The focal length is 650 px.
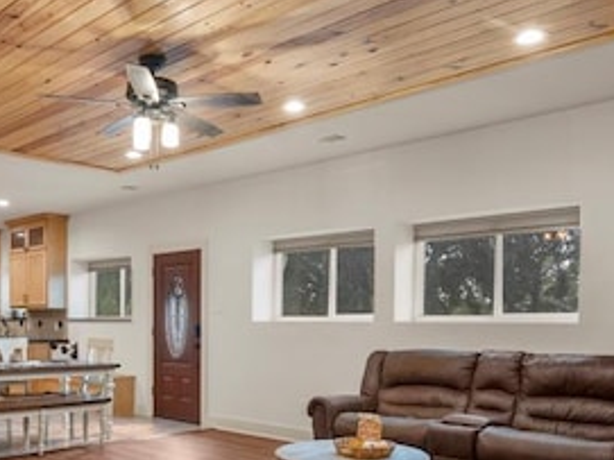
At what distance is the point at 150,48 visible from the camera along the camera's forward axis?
3.60 m

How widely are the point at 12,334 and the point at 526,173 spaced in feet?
25.4

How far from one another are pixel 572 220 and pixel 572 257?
268mm

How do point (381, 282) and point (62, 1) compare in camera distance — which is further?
point (381, 282)

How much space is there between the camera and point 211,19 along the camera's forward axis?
330 cm

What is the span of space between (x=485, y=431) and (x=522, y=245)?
5.48 ft

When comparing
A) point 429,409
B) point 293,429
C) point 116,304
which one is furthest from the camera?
point 116,304

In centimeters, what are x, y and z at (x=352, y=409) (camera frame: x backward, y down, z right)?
(-499, 138, 33)

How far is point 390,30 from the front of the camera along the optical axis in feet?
11.7

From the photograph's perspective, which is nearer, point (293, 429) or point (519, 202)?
point (519, 202)

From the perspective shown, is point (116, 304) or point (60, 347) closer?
point (60, 347)

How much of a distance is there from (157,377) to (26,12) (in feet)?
17.6

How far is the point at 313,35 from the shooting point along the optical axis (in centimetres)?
357

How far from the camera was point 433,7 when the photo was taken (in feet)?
11.0

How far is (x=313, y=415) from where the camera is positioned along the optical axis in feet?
16.4

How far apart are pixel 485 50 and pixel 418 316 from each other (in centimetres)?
258

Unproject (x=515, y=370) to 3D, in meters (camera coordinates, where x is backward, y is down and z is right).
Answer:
(-4.86, 1.03, 1.45)

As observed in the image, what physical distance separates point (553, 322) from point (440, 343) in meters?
0.85

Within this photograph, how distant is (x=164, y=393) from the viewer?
751 cm

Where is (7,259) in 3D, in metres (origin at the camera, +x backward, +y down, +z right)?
(-9.77, 0.46, -4.74)

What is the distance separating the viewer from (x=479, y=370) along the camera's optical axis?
499 centimetres

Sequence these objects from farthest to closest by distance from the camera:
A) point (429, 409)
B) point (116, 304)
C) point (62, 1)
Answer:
point (116, 304)
point (429, 409)
point (62, 1)

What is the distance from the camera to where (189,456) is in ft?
17.8
